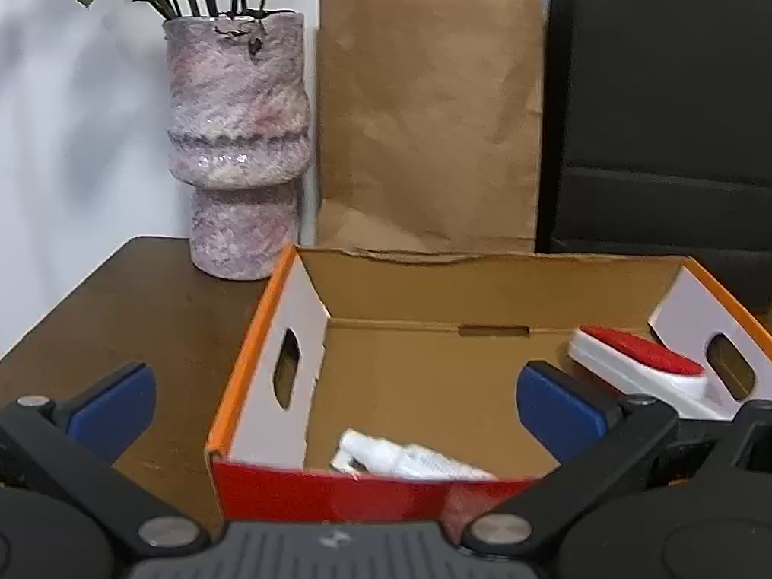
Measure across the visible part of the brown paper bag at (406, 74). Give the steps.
Real size ≈ 20.3 cm
Opposite edges: (319, 73), (542, 78)
Size in pixels = √((542 − 319)² + (78 − 73)²) = 223 px
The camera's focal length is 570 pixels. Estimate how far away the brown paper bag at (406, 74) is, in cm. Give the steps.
Distance from the camera = focal length × real size / size in pixels = 570 × 20.3 / 223 = 51.9 cm
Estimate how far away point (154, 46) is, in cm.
56.6
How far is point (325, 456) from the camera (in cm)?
31.0
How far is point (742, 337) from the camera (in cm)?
30.7
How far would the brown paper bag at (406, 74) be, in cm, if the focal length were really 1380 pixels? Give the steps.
Distance from the camera = focal length × real size / size in pixels = 1380 × 20.3 / 223 = 125.6 cm
